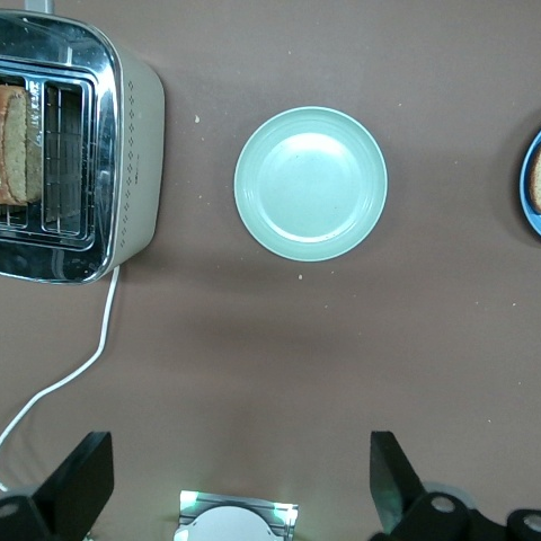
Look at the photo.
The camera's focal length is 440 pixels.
Is the toaster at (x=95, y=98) leftward or rightward of the gripper?
A. left
B. right
A.

How far is the toaster beyond where the jaws currently end, along the gripper axis?
A. 35.1 cm
B. 24.9 cm
B.

